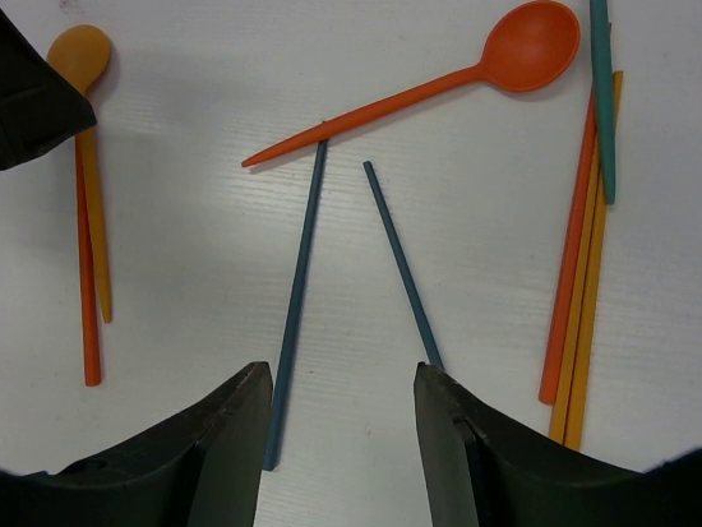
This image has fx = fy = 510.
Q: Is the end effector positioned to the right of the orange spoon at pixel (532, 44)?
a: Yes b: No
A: b
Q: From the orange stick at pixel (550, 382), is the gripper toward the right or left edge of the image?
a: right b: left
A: b
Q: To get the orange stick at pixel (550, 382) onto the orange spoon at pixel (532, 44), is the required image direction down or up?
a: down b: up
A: b
